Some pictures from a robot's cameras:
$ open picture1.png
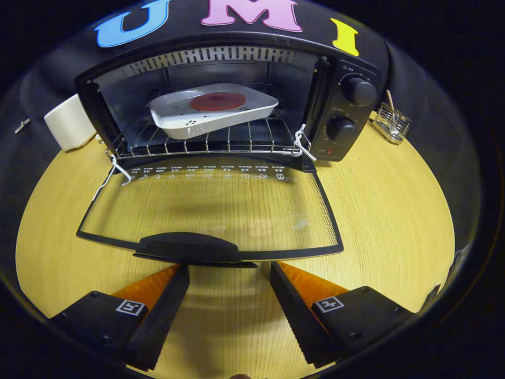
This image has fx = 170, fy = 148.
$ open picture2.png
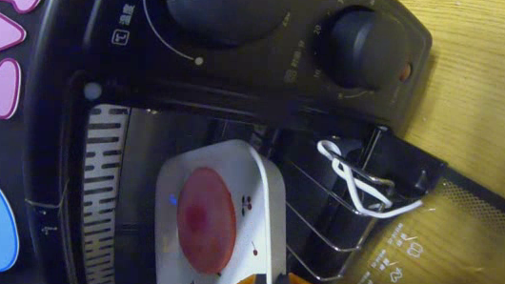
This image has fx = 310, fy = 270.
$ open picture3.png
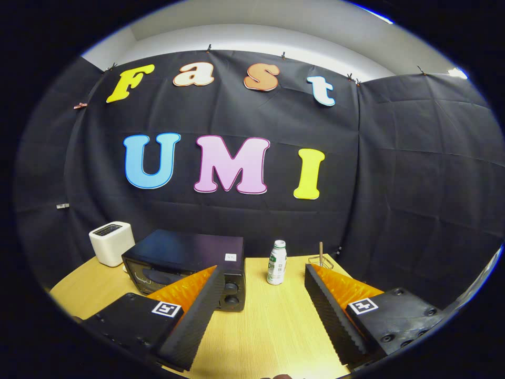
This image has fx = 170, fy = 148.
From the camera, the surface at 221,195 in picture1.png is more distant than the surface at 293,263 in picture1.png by 39 millimetres.
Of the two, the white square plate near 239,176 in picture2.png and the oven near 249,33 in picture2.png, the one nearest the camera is the oven.
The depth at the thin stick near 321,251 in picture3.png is 648 millimetres.
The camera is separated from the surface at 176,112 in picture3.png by 796 millimetres.
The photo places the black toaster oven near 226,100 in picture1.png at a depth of 207 millimetres.
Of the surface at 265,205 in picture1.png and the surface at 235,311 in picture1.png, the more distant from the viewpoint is the surface at 265,205 in picture1.png.
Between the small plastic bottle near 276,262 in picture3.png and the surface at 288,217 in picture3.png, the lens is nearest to the small plastic bottle near 276,262 in picture3.png.
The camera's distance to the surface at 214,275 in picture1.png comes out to 145 millimetres.
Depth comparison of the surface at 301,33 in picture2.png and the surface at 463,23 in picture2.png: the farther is the surface at 463,23 in picture2.png.
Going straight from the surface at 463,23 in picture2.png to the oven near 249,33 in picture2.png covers 160 millimetres.
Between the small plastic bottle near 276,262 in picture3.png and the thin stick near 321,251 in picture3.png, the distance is 252 millimetres.
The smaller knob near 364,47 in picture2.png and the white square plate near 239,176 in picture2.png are 110 millimetres apart.
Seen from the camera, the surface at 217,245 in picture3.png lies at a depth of 483 millimetres.
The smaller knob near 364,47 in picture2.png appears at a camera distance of 105 millimetres.
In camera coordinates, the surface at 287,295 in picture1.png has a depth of 94 millimetres.
